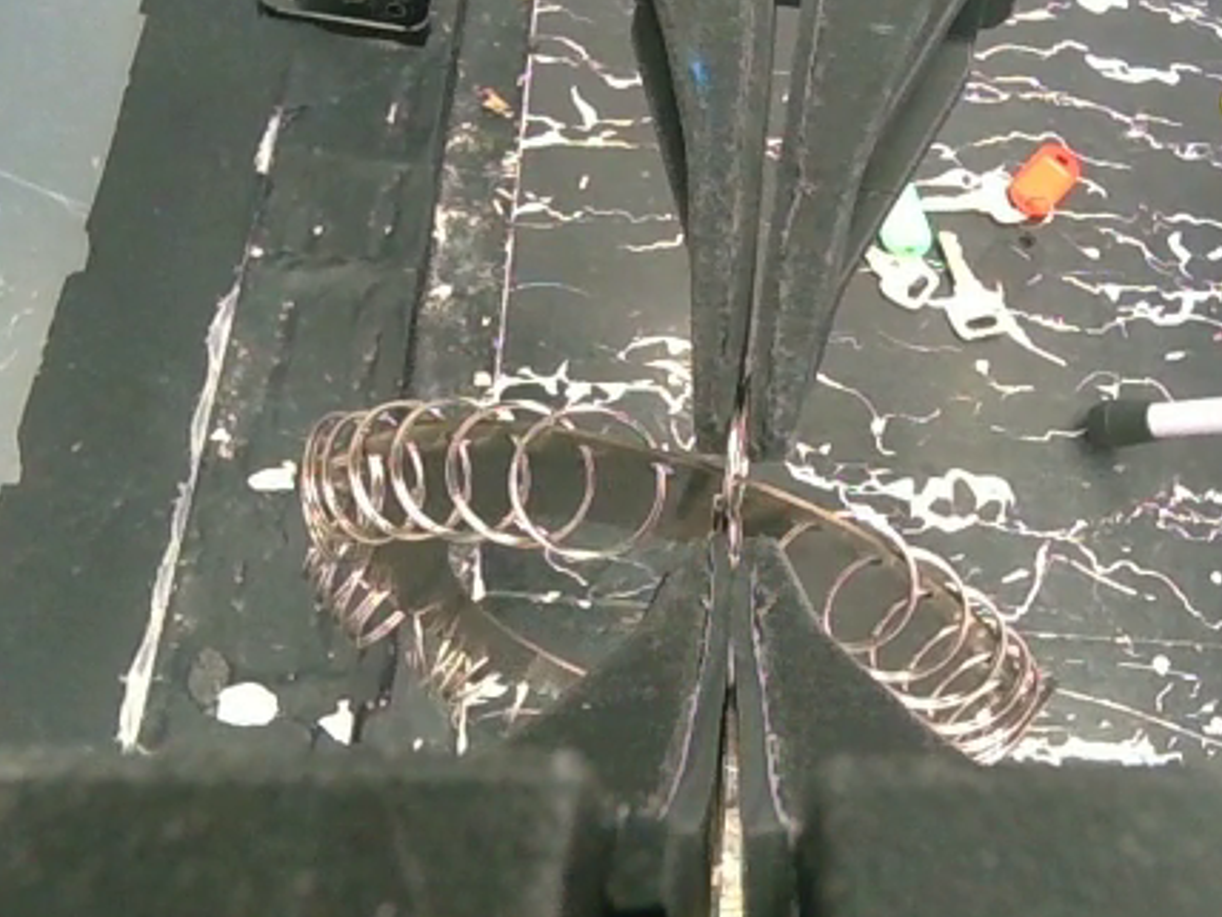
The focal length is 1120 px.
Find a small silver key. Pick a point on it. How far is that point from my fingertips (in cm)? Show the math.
Where the fingertips would meet: pixel (735, 566), depth ≈ 14.9 cm
Small silver key: pixel (977, 312), depth ≈ 47.8 cm
Forward = object depth − fingertip depth = 47.8 − 14.9 = 32.9 cm
Right of the fingertips ≈ 10.0 cm
Down from the fingertips ≈ -6.4 cm
Total distance = √(forward² + right² + down²) = √(32.9² + 10.0² + (-6.4)²) = 35.0 cm
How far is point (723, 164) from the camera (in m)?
0.13
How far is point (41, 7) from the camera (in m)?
0.44
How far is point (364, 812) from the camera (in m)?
0.03
